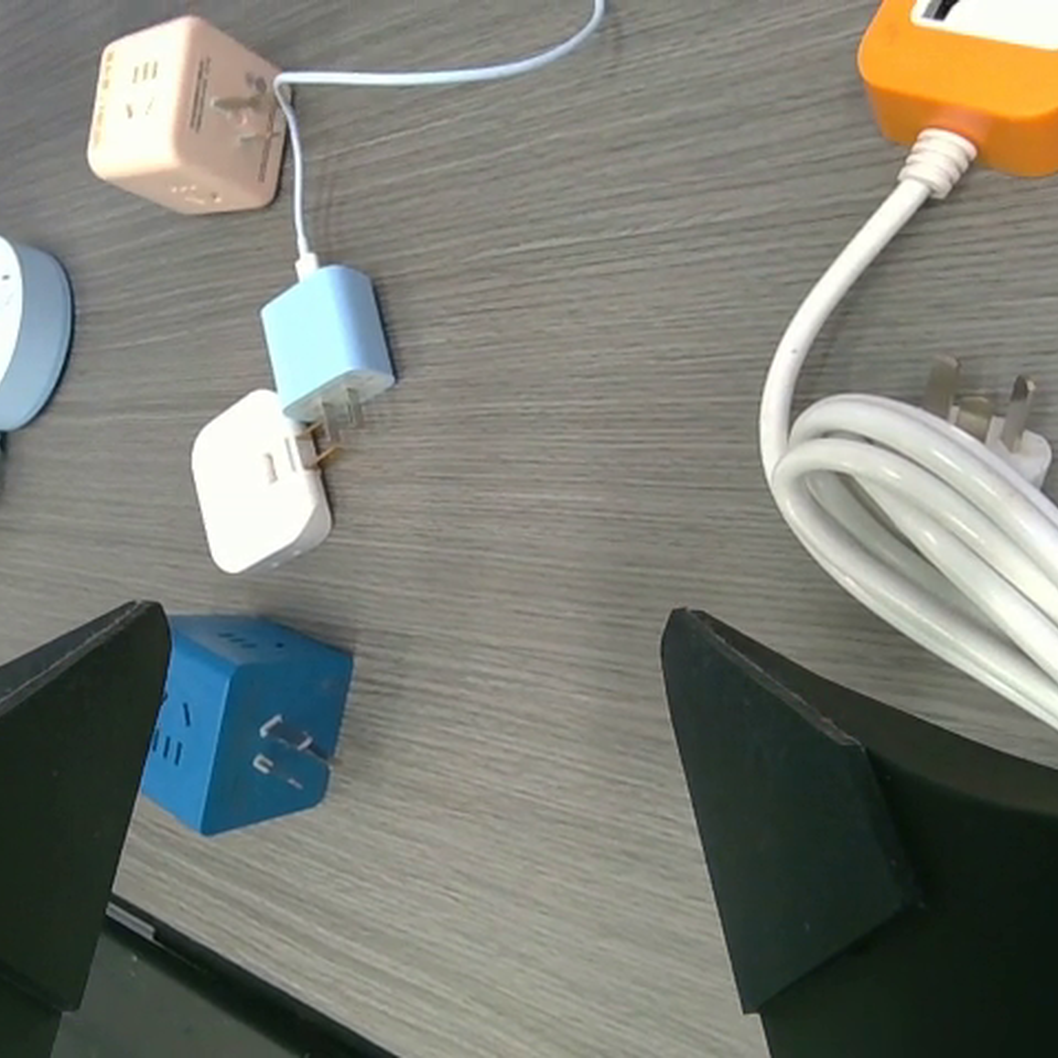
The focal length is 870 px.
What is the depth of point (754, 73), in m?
0.245
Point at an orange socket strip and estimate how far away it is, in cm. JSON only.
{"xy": [1032, 104], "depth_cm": 17.9}
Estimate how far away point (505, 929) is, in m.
0.276
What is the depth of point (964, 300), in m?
0.211
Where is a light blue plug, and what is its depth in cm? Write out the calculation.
Location: (327, 342)
Endpoints: (310, 275), (340, 406)
Span in pixels = sqrt((340 - 310)^2 + (406 - 275)^2) = 134 px
Actual span: about 4.8 cm
Distance from the camera = focal length * actual span / span in pixels = 870 * 4.8 / 134 = 31.2 cm
